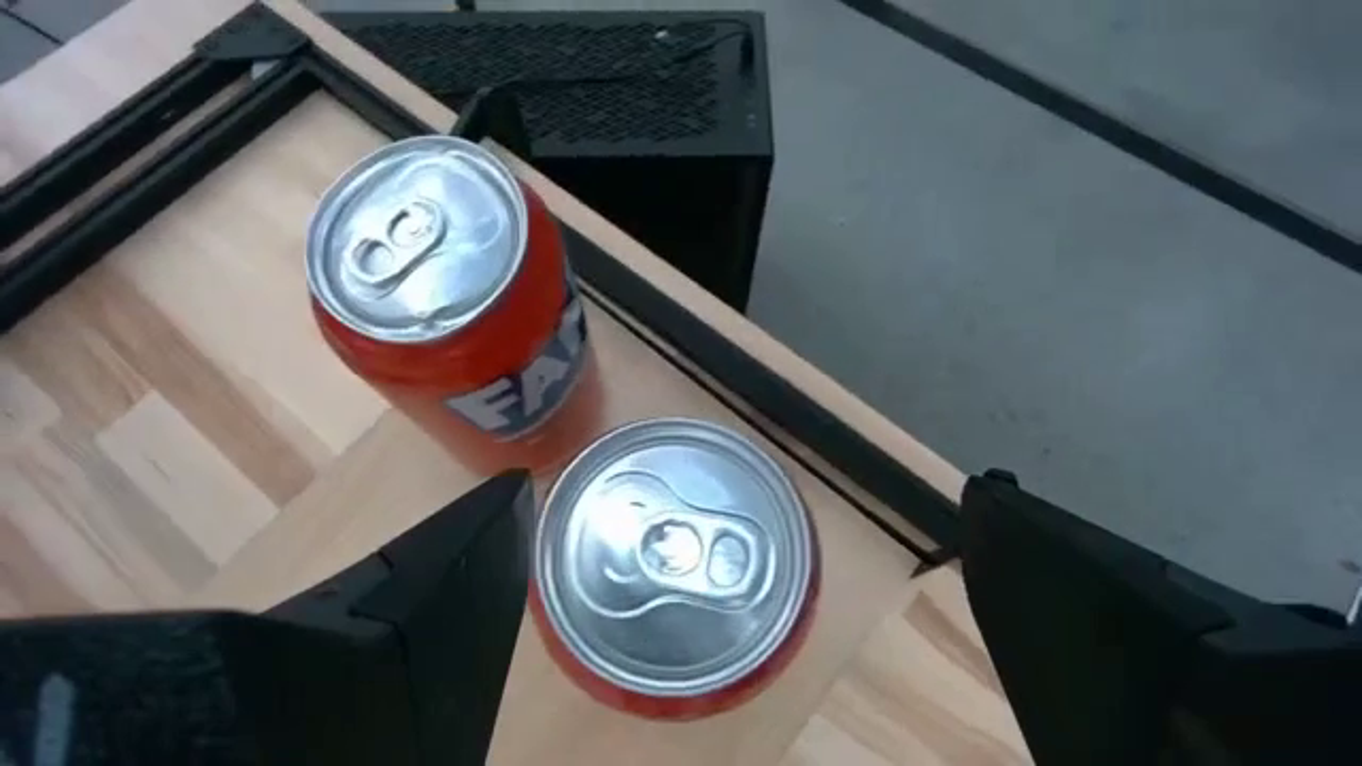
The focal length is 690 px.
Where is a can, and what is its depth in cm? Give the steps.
Pixel: (673, 594)
Opposite edges: (674, 420), (674, 718)
Size in pixels = 718 − 420 = 298 px
True size ≈ 5.9 cm
Depth = focal length × true size / size in pixels = 690 × 5.9 / 298 = 13.7 cm
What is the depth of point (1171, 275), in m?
1.349
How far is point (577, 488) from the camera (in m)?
0.143
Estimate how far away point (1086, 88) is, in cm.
153.2
